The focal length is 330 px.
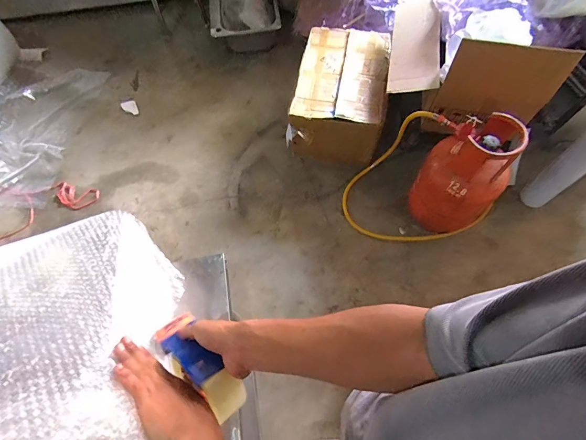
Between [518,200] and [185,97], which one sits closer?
[518,200]

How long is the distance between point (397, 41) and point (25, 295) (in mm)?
1683

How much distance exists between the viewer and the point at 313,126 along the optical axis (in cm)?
147.5

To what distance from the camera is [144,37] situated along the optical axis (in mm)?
2058

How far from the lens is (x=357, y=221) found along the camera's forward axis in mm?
1620

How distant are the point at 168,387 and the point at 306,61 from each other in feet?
5.080

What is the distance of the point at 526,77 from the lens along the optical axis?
1.236 meters

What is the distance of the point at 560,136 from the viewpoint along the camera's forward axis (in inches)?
59.02

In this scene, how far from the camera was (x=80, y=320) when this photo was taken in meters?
0.486

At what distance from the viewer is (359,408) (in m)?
0.465

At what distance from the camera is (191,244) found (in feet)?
5.128

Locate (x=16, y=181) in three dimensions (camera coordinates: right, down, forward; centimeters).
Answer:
(-142.0, -19.8, 171.1)

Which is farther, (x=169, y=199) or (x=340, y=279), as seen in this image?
(x=169, y=199)

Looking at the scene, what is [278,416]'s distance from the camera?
3.970ft

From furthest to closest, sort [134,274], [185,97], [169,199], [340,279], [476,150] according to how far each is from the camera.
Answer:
[185,97], [169,199], [340,279], [476,150], [134,274]

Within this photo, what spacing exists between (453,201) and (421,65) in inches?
22.94

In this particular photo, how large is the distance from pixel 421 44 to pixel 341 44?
38.9cm

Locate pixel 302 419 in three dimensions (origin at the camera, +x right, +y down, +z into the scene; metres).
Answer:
(0.035, 0.738, 1.237)

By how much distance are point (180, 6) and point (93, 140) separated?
103.2 centimetres

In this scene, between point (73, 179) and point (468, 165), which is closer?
point (468, 165)

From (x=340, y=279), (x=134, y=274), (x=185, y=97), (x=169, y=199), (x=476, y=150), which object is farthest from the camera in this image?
(x=185, y=97)

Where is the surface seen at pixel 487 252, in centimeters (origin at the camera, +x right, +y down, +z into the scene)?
(83.8, 14.1, 144.0)

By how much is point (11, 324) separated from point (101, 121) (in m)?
1.680
